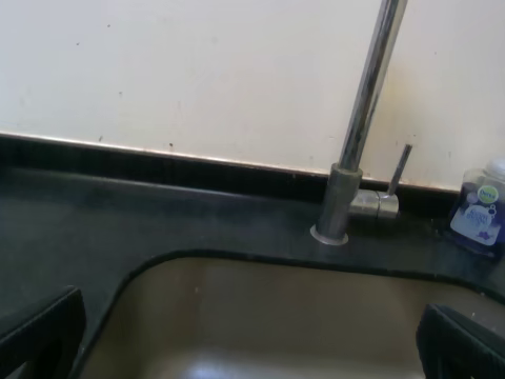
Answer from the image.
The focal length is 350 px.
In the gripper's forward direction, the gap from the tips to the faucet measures 0.29 metres.
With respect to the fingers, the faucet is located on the right.
